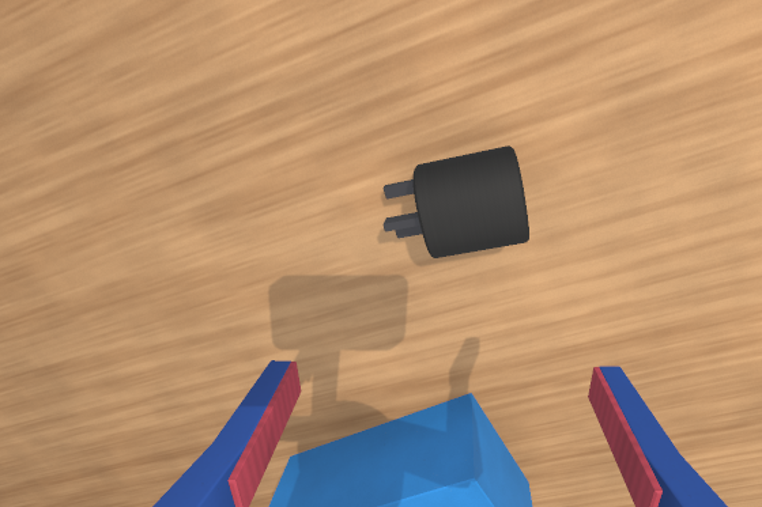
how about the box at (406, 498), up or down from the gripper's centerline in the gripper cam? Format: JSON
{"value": "down"}
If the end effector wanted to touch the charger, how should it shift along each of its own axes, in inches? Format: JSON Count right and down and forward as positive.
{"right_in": 0.3, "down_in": -1.2, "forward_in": 2.8}
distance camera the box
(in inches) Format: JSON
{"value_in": 8.8}
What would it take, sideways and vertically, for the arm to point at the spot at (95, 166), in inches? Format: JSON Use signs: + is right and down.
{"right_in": -7.4, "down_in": -1.4}
